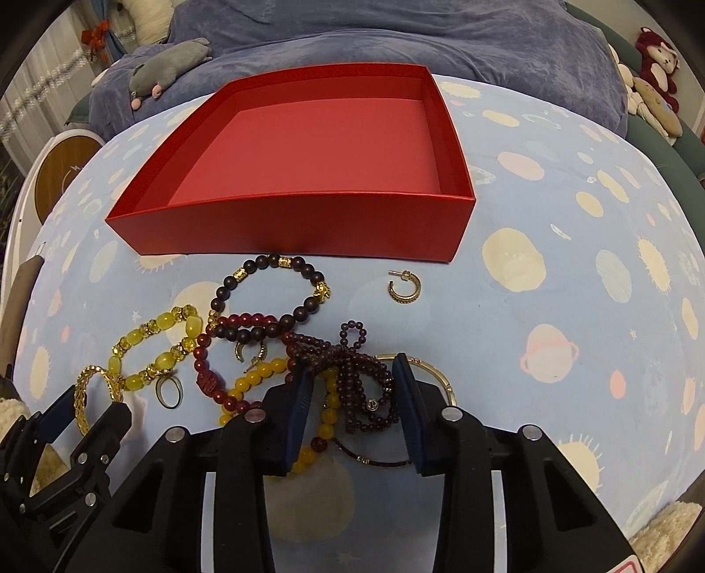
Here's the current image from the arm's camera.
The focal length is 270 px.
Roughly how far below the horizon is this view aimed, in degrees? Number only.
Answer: 61
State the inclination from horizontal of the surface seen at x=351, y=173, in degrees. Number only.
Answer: 1
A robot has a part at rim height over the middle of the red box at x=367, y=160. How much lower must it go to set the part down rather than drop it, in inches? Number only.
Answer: 1.9
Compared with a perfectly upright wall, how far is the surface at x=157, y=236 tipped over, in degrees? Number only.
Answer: 1
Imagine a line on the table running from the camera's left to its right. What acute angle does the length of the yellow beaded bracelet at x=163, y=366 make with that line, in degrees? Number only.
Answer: 24
